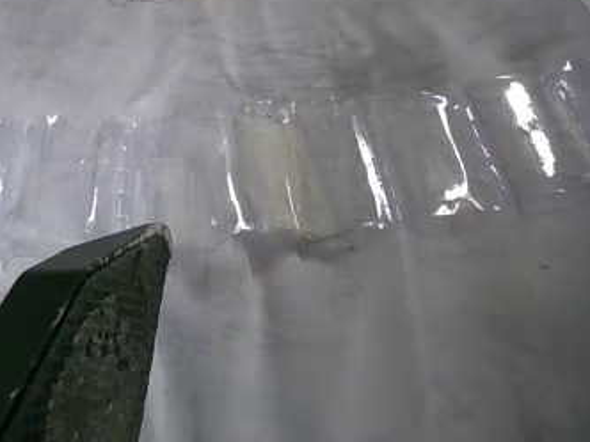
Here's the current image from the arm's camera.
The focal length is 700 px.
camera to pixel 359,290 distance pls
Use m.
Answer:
The depth is 0.098 m.
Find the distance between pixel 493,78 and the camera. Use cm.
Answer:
Somewhere near 12.0 cm.
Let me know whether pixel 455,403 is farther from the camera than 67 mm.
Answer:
yes
